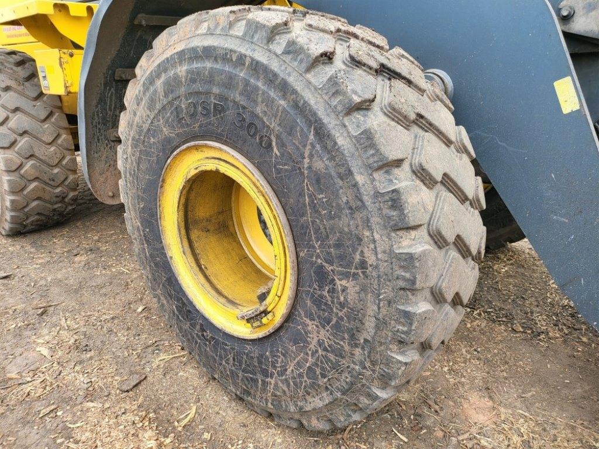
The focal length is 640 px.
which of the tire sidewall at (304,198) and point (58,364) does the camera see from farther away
point (58,364)

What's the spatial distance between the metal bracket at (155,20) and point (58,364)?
1.65 meters

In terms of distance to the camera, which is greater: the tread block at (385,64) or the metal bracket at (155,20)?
the metal bracket

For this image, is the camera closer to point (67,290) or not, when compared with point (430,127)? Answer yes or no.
no

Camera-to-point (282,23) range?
2.01 meters

